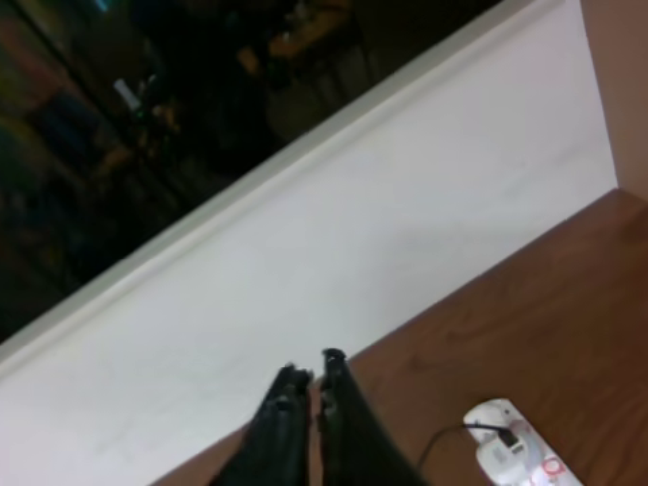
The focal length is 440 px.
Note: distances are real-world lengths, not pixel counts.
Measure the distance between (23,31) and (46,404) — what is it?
99.2 cm

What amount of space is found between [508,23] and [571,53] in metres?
0.119

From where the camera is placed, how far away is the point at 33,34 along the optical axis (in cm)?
110.8

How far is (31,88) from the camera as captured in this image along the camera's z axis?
45.63 inches

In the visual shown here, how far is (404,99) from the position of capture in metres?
0.590

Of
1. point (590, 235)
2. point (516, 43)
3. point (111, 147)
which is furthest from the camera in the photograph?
point (111, 147)

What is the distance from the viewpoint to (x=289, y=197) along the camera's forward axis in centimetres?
61.1

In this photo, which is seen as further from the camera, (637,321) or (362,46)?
(362,46)

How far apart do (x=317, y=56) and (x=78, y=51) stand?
2.190 ft

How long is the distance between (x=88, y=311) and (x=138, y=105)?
2.724 ft

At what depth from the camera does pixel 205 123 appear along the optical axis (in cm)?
130.9

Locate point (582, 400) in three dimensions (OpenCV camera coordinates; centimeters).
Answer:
(32.8, 20.0, 57.1)

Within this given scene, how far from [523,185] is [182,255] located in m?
0.537

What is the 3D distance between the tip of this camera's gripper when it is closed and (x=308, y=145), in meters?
0.538

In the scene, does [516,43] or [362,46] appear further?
[362,46]

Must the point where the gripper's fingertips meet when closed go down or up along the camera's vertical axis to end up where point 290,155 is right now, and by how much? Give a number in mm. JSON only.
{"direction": "up", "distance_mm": 155}

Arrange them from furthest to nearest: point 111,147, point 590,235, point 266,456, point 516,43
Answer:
point 111,147 > point 590,235 > point 516,43 > point 266,456

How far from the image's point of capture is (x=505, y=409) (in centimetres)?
58.2

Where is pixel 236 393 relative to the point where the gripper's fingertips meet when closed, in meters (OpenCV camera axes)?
(-0.147, 0.226, 0.657)

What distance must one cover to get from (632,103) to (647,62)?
0.070 meters

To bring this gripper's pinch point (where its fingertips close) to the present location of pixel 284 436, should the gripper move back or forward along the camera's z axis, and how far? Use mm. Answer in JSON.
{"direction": "back", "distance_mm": 29}

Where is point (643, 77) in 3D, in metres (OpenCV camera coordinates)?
(0.431, -0.224, 0.608)

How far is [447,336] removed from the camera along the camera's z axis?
0.723 metres

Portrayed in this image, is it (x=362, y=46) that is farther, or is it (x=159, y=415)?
(x=362, y=46)

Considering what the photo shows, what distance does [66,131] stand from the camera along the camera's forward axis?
122.3 cm

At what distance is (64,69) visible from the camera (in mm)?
1158

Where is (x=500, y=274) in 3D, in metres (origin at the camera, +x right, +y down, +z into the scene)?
(0.298, 0.054, 0.758)
